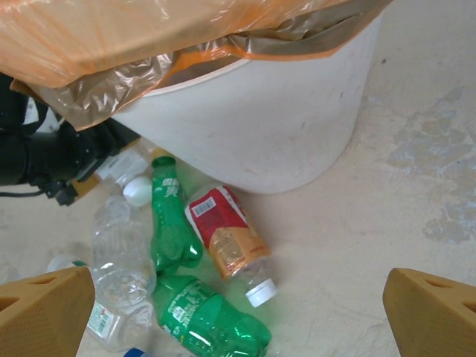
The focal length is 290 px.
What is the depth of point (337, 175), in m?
0.339
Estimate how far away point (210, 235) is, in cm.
30.3
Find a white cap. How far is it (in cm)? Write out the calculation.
Location: (260, 294)
Edges: (249, 301), (275, 285)
Size in the image = √((275 − 249)² + (301 − 285)²) = 31 px
Real size ≈ 3.1 cm
Distance from the camera = focal length × real size / size in the image = 290 × 3.1 / 31 = 29.0 cm
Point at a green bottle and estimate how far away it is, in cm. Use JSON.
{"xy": [175, 245], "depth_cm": 30.6}
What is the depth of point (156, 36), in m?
0.096
